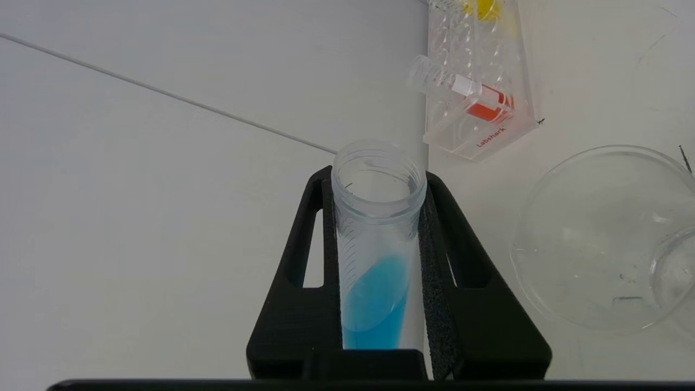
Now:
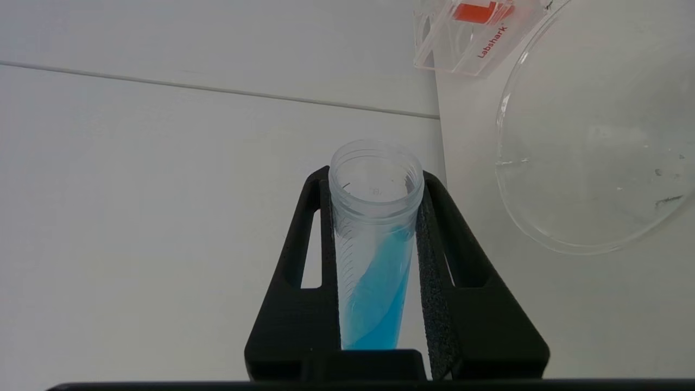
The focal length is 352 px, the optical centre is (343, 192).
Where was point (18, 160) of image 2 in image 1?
[19, 145]
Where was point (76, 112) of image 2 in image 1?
[92, 110]
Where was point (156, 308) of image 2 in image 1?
[136, 323]
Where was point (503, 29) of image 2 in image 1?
[502, 129]
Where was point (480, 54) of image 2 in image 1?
[479, 144]
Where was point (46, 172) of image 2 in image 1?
[47, 163]
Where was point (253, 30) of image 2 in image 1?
[277, 71]
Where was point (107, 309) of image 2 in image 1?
[83, 317]
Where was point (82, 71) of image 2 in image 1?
[106, 72]
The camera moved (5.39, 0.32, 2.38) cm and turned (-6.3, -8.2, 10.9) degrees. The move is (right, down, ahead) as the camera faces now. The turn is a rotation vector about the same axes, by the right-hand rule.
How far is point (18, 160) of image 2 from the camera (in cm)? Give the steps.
Match in image 1: (19, 145)
Lens distortion: small
Corrected for the turn = (19, 145) rotated by (6.3, 8.2, -10.9) degrees = (93, 165)
Parallax in x = 93 - 18 = 75 px
Pixels from centre = 93 - 343 = -250 px
Depth = (focal length * move right - pixels from centre * move ahead) / parallax = (352 * 5.39 - (-250) * 2.38) / 75 = (1897.28 - (-595)) / 75 = 2492.28 / 75 = 33.2 cm
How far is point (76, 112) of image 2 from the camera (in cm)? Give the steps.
Match in image 1: (92, 110)
Lens distortion: small
Corrected for the turn = (92, 110) rotated by (6.3, 8.2, -10.9) degrees = (143, 119)
Parallax in x = 143 - 76 = 67 px
Pixels from centre = 143 - 343 = -200 px
Depth = (focal length * move right - pixels from centre * move ahead) / parallax = (352 * 5.39 - (-200) * 2.38) / 67 = (1897.28 - (-476)) / 67 = 2373.28 / 67 = 35.4 cm
